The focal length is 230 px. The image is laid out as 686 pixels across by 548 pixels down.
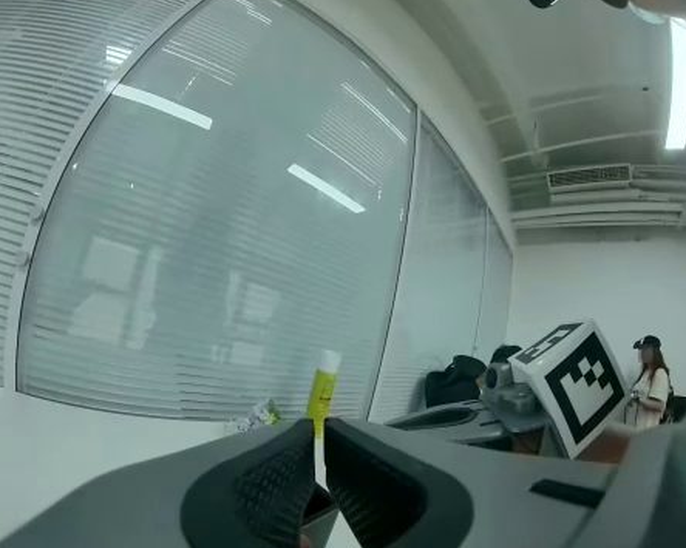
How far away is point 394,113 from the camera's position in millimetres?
1048

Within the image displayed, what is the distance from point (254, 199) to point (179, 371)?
46.6 centimetres

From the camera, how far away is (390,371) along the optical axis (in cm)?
90.7

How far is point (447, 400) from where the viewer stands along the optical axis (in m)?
0.98

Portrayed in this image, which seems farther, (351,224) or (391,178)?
(391,178)

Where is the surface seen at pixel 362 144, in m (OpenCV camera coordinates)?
(0.081, -0.500, 0.868)

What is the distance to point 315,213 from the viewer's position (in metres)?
0.70

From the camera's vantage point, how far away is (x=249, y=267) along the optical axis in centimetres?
56.0

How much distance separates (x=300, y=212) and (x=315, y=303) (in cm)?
27.2

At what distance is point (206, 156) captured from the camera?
499 mm

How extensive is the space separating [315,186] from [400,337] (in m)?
0.67

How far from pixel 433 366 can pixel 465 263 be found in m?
0.70

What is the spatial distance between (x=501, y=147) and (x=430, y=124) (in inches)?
75.98

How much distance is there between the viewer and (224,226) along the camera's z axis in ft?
1.72

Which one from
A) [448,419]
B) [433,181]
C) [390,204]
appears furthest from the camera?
[433,181]

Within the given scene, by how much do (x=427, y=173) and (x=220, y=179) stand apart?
1037 millimetres

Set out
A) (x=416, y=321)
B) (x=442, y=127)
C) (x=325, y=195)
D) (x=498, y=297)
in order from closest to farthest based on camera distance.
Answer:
1. (x=325, y=195)
2. (x=416, y=321)
3. (x=442, y=127)
4. (x=498, y=297)

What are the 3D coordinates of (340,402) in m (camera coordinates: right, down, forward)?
(0.000, 0.442, 0.731)

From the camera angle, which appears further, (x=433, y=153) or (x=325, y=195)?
(x=433, y=153)

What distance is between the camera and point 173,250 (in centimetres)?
44.3

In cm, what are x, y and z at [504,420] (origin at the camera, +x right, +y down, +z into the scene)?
(11.1, 9.2, 12.2)

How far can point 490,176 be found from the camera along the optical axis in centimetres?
204.8

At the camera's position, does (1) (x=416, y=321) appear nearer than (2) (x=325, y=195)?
No
